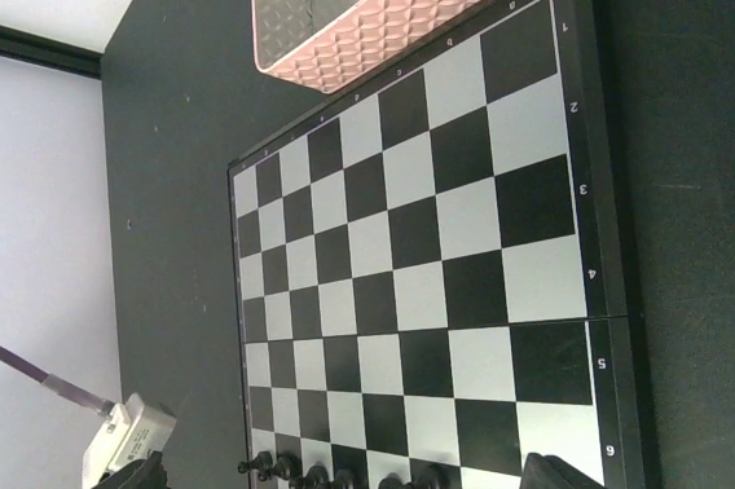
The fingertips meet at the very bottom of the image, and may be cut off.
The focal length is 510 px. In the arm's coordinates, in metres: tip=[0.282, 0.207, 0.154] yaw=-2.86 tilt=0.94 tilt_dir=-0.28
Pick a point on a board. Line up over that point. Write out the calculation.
Board: pixel (434, 287)
Where the gripper would land: (622, 398)
Error right in the picture ≈ -0.083 m
Error up in the picture ≈ 0.041 m
Picture right, in the arm's axes = (cos(yaw), sin(yaw)) = (cos(-2.86), sin(-2.86)) = (-0.961, -0.278)
Picture up, in the arm's axes = (-sin(yaw), cos(yaw)) = (0.278, -0.961)
Move = error right × picture right + error up × picture up = -0.083 × (-0.961, -0.278) + 0.041 × (0.278, -0.961) = (0.091, -0.016) m
New position = tip + move = (0.282, 0.207) + (0.091, -0.016) = (0.373, 0.191) m
Distance to move = √(0.091² + (-0.016)²) = 0.092 m
Lined up already (within 0.02 m)? 0.092 ≥ 0.02, so no
